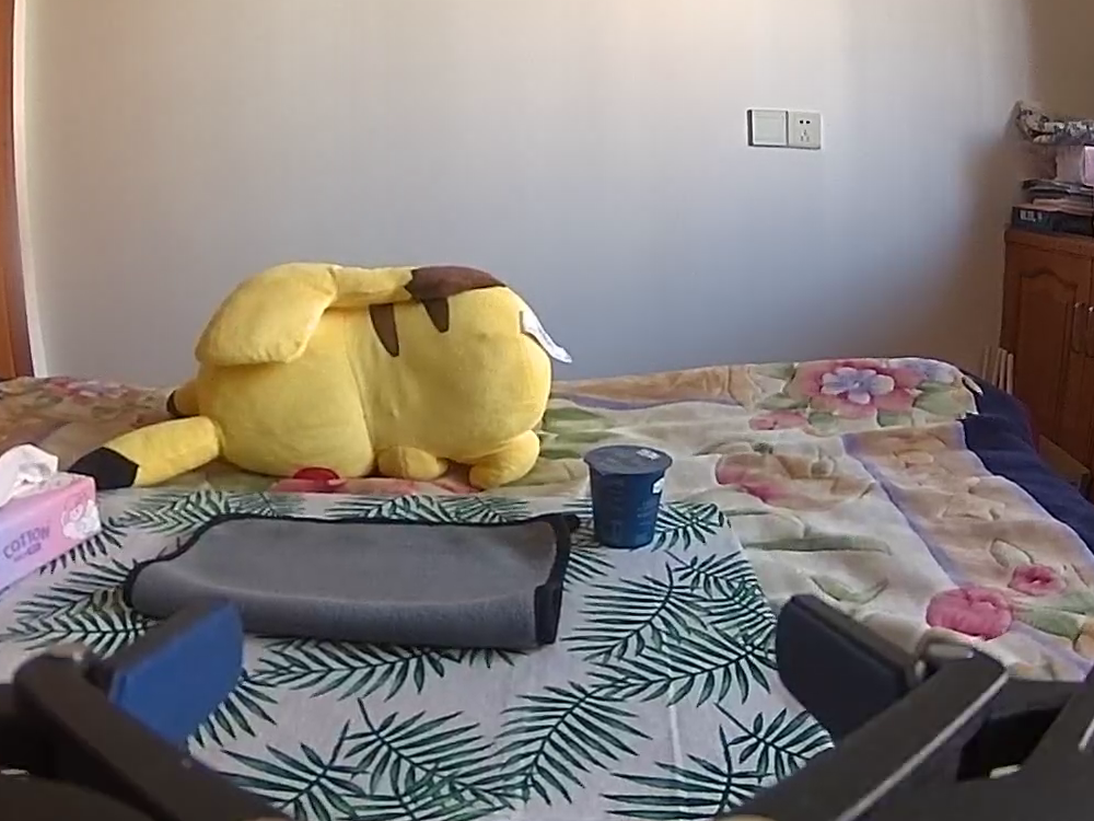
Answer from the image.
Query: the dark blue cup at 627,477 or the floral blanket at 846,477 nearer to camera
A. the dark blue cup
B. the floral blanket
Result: A
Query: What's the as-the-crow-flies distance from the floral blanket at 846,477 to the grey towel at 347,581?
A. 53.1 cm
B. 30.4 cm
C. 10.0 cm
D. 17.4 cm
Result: A
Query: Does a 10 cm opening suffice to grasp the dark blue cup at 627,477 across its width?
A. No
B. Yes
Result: B
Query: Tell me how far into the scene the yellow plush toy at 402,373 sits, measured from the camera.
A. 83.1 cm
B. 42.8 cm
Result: A
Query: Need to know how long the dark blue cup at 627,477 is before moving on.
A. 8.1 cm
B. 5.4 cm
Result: A
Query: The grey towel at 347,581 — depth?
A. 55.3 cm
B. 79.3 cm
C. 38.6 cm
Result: A
